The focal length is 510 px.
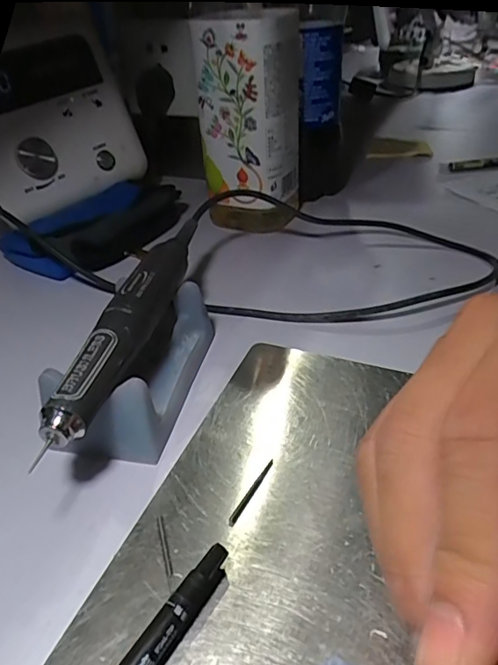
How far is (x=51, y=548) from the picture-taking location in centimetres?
21.0

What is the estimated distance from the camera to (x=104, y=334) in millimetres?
242

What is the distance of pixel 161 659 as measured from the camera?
16.7 cm

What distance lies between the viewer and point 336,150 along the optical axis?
0.526 m

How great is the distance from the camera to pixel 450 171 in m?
0.582

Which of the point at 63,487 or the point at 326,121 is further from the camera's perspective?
the point at 326,121

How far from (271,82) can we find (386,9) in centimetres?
167.3

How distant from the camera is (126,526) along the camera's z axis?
8.54 inches

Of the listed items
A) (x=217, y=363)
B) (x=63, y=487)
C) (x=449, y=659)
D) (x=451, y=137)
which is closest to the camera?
(x=449, y=659)

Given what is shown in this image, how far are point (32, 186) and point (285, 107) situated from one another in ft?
0.749

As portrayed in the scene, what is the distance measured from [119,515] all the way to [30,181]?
1.102 ft

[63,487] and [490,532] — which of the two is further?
[63,487]

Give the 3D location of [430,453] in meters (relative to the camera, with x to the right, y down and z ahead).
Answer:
(0.041, 0.027, 0.114)

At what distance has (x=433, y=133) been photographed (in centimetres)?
79.3

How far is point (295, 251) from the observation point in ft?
1.344

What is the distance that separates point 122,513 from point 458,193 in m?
0.453

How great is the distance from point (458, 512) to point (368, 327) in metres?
0.228

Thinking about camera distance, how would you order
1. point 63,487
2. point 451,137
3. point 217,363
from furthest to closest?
point 451,137, point 217,363, point 63,487

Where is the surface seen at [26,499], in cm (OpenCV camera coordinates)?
(-10.2, 7.7, 23.3)

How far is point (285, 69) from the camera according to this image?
399 millimetres

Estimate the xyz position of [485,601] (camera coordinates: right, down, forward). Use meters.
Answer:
(0.043, 0.049, 0.092)

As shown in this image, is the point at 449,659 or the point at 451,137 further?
the point at 451,137

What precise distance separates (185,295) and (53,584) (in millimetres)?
164
